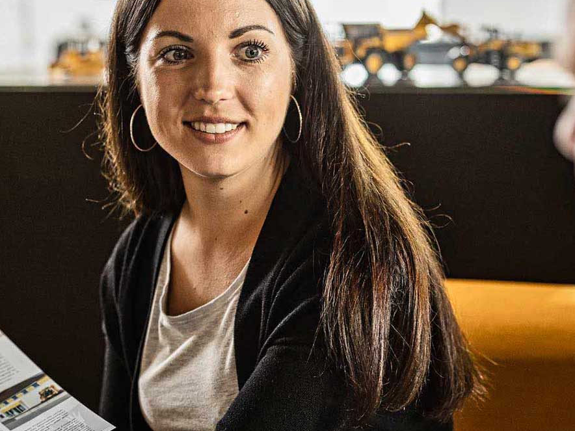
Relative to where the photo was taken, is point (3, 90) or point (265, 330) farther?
point (3, 90)

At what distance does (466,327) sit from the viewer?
146 centimetres

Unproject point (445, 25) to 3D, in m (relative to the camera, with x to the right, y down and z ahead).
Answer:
(0.28, -0.33, 1.98)

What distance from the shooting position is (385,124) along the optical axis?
1.84 meters

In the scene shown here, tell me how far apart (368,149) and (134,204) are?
1.05 ft

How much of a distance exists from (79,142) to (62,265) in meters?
0.22

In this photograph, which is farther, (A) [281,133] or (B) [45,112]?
(B) [45,112]

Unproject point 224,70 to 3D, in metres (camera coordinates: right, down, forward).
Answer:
(-0.07, -0.16, 1.23)

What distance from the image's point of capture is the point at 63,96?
6.51ft

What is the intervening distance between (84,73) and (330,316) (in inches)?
48.9

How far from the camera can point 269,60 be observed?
49.4 inches

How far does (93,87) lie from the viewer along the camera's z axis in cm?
199

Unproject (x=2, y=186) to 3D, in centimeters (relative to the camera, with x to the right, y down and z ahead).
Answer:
(-51, -5, 204)

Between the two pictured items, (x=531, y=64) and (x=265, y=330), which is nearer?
(x=265, y=330)

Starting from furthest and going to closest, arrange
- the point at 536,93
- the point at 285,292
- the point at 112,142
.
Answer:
the point at 536,93
the point at 112,142
the point at 285,292

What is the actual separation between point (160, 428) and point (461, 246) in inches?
28.4

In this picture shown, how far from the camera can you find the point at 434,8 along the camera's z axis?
4.19m

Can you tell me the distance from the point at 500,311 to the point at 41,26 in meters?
3.65

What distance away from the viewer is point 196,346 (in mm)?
1260

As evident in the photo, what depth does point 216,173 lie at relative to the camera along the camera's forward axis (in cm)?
124

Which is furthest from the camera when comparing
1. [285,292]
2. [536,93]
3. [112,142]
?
[536,93]

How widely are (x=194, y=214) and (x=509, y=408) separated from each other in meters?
0.48

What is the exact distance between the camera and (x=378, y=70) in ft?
6.34
